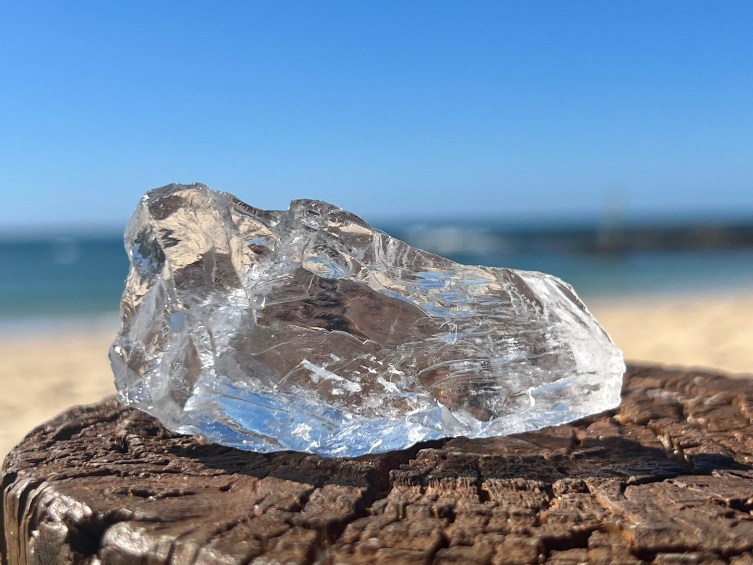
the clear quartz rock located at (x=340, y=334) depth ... 0.131 m
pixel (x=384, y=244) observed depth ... 0.138 m
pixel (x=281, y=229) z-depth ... 0.134 m
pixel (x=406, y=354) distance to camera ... 0.131 m
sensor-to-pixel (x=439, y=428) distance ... 0.119 m
